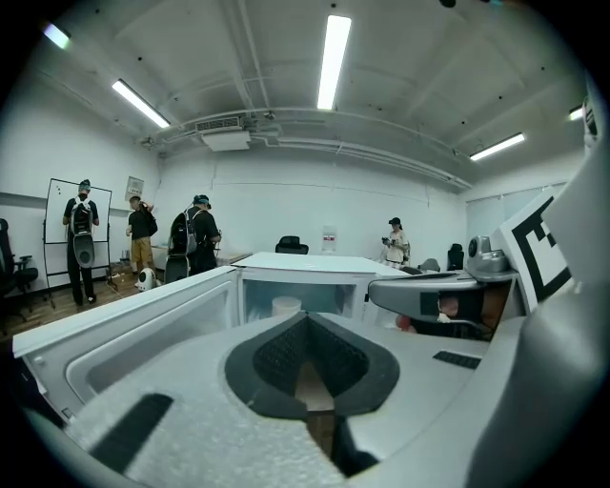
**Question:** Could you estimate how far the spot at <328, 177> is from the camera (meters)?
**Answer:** 2.75

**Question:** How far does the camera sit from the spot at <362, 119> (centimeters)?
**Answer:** 214

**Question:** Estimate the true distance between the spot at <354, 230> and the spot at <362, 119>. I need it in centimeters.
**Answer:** 221

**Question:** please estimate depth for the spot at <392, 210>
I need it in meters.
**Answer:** 2.83

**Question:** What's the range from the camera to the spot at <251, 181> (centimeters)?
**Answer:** 270

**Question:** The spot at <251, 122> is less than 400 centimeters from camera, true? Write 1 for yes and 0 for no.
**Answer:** 1

